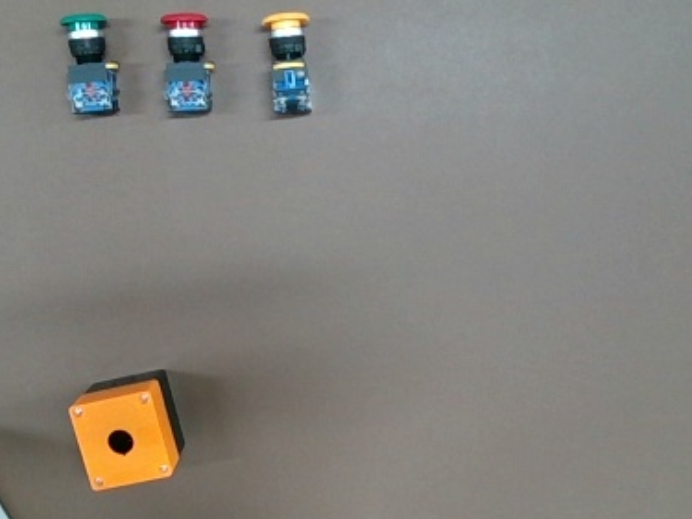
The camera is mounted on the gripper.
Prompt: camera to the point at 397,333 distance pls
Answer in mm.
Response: It's roughly 646 mm from the lens.

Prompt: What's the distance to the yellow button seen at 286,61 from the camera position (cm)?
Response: Maybe 58.5 cm.

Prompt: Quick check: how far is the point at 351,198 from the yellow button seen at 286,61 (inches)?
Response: Straight line: 5.0 in.

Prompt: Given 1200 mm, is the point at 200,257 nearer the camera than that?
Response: Yes

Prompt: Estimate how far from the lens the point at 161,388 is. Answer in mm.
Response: 624 mm.

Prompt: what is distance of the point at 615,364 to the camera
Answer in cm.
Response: 65.6 cm from the camera.

